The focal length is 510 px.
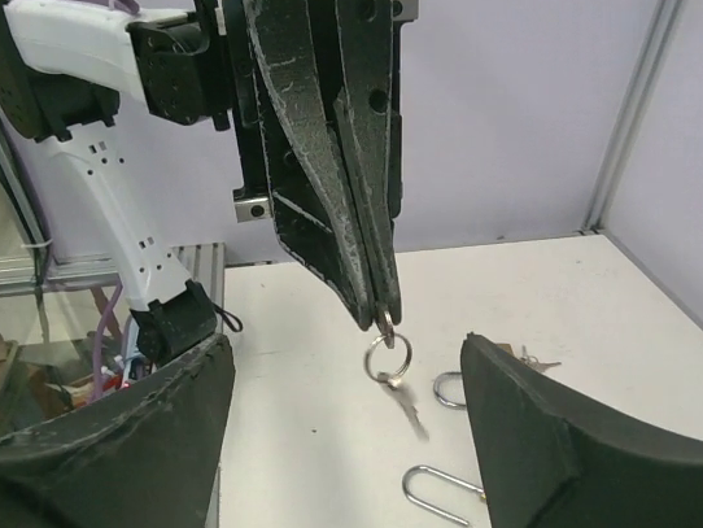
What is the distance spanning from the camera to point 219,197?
86.0 centimetres

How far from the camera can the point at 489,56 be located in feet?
2.624

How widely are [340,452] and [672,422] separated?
0.410 meters

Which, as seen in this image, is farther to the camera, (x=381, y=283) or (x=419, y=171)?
(x=419, y=171)

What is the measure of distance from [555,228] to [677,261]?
0.253 metres

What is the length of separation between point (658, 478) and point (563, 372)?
2.219 feet

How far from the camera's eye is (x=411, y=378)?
2.170 ft

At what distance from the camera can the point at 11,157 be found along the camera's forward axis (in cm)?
73.6

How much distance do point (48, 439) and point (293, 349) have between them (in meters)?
0.638

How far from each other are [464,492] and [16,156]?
77.0 cm

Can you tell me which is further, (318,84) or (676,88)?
(676,88)

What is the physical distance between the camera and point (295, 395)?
2.084 feet

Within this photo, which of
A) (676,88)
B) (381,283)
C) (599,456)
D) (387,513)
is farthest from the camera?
(676,88)

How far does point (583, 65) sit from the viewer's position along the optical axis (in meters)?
0.833

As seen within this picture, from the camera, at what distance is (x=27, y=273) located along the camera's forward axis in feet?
2.712

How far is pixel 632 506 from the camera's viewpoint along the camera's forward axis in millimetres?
60

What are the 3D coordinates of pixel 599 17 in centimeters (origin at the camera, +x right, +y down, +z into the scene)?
(38.6, -38.2, 79.1)

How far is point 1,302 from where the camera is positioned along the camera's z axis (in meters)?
0.886

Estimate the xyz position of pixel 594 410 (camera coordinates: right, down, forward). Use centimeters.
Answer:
(4.3, 2.6, 8.8)

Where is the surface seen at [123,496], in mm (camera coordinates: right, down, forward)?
(-35, 36, 76)

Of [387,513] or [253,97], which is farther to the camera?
[387,513]

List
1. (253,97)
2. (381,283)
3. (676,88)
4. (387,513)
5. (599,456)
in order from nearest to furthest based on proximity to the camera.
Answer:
(599,456) < (381,283) < (253,97) < (387,513) < (676,88)

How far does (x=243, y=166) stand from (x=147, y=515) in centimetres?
16.6
